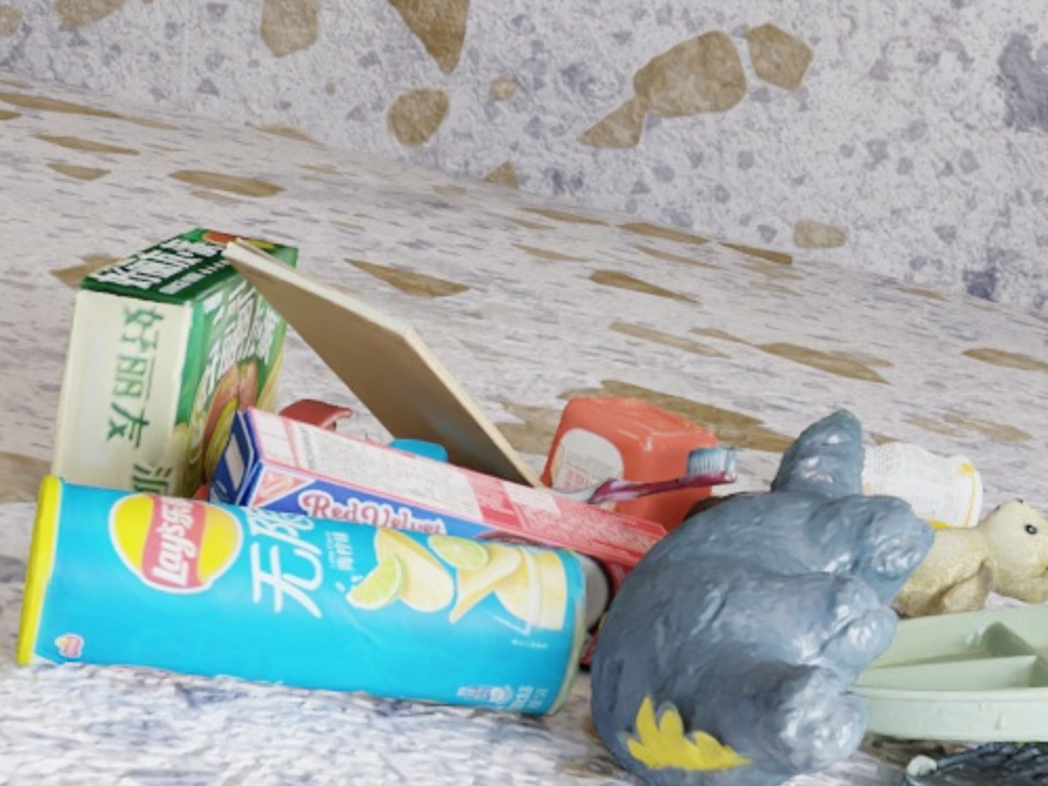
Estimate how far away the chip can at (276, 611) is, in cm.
75.2
